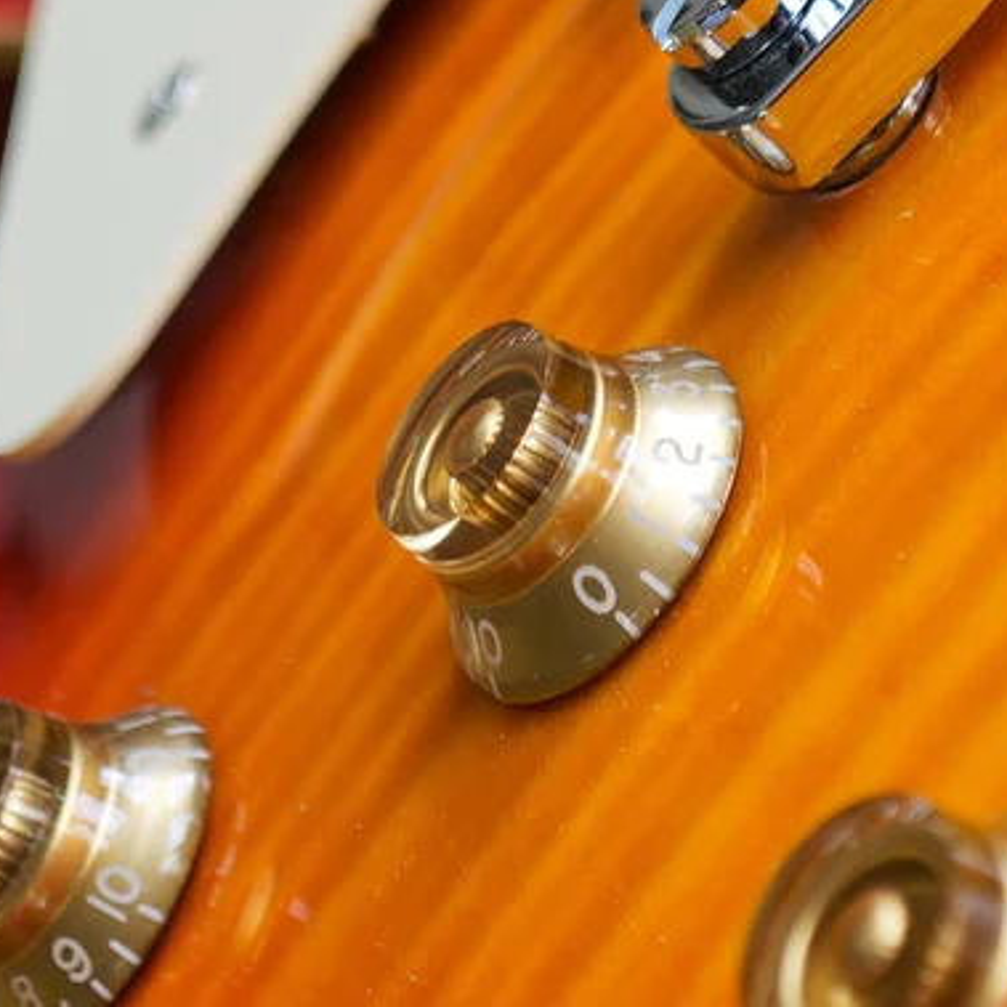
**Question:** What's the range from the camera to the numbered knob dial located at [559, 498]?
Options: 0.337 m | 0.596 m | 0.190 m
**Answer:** 0.190 m

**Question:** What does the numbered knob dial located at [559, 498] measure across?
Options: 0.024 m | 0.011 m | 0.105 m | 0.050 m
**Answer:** 0.024 m

